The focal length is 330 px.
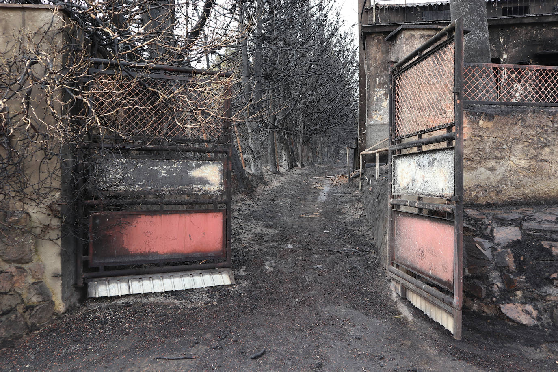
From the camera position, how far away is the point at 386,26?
10125mm

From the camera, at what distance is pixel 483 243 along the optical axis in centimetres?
402

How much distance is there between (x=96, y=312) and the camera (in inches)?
157

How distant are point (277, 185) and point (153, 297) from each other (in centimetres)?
1086

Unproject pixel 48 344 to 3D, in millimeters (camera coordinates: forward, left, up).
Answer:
(3375, 2325, -1598)

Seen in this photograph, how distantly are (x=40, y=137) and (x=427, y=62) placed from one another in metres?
4.50

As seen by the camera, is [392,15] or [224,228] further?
[392,15]

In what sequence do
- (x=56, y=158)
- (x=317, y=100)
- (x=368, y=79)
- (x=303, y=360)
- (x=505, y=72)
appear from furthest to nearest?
(x=317, y=100), (x=368, y=79), (x=505, y=72), (x=56, y=158), (x=303, y=360)

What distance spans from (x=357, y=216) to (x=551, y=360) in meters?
5.30

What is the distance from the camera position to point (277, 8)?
1020 centimetres

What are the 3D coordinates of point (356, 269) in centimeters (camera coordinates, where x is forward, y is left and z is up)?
(542, -126, -135)

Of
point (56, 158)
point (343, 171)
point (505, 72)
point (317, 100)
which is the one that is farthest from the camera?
point (343, 171)

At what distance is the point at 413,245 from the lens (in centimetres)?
411

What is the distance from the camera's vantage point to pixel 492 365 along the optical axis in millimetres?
3018

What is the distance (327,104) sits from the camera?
1966 cm

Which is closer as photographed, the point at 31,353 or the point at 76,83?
the point at 31,353

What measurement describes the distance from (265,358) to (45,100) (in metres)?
3.60

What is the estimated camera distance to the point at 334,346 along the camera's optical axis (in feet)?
11.0

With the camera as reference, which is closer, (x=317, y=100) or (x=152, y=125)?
(x=152, y=125)

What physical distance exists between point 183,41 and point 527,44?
1154 centimetres

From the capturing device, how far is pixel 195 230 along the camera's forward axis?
4.75m

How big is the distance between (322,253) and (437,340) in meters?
2.88

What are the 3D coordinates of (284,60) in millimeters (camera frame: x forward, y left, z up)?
(12719, -193, 4786)
